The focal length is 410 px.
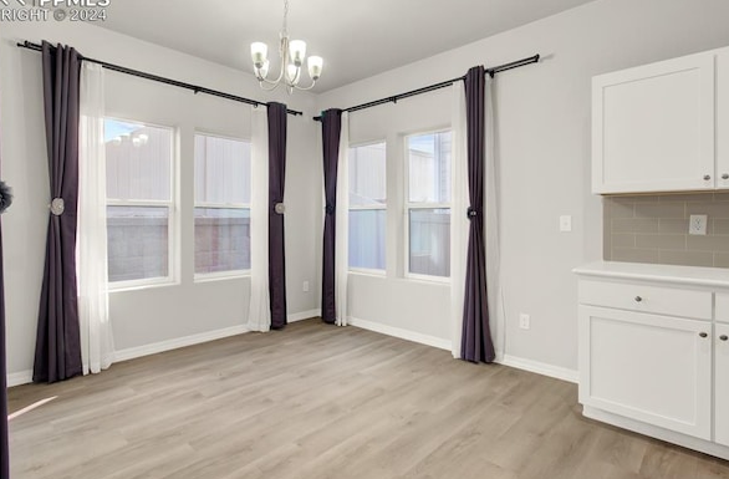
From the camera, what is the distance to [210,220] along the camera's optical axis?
427 cm

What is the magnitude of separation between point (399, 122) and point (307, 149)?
1.30m

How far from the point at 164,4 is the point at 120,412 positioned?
9.52 ft

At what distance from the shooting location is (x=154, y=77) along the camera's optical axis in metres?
3.67

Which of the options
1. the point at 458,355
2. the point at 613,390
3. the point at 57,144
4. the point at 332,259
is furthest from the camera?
the point at 332,259

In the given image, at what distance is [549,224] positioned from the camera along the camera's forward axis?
3321 mm

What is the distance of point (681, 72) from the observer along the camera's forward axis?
2.42 m

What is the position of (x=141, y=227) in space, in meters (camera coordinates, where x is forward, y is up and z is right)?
(3.76, 0.12, -2.08)

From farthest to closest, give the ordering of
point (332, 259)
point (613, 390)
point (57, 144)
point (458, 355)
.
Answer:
point (332, 259), point (458, 355), point (57, 144), point (613, 390)

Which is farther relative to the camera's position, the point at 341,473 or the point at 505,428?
the point at 505,428

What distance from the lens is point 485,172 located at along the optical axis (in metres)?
3.64

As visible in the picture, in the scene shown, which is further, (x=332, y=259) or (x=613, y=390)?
(x=332, y=259)

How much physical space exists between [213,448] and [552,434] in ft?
6.29

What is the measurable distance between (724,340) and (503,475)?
1306 millimetres

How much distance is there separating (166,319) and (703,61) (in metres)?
4.42

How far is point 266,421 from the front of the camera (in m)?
2.52

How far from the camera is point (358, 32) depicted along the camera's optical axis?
3532 mm

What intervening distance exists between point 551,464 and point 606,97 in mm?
2206

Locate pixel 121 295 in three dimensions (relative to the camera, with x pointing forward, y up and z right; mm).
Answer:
(3541, -491, -2137)

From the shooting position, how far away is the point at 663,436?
7.68 feet

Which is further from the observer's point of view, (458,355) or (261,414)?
(458,355)

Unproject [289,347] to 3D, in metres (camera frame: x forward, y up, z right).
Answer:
(3.96, -1.05, -0.73)

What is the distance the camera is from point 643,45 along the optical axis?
9.45 feet
